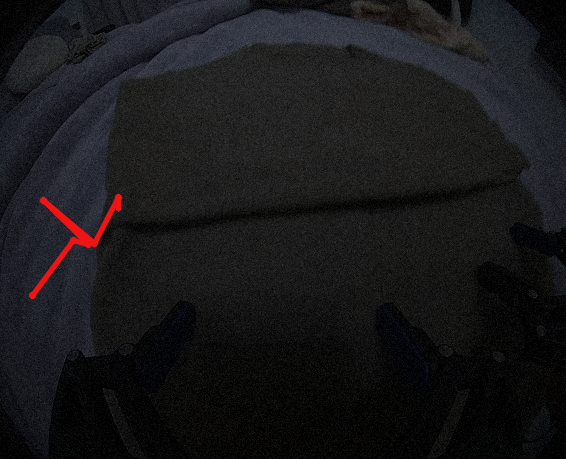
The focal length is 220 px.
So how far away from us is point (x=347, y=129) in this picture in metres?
approx. 0.130 m
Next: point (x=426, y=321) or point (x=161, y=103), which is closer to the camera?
point (x=426, y=321)
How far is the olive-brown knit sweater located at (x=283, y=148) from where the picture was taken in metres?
approx. 0.121 m
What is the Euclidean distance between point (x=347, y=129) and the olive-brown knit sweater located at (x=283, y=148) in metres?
approx. 0.049 m
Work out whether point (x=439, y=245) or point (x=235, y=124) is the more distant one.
point (x=235, y=124)
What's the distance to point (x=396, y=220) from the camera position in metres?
approx. 0.107 m
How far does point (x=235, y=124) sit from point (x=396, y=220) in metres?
approx. 0.116 m
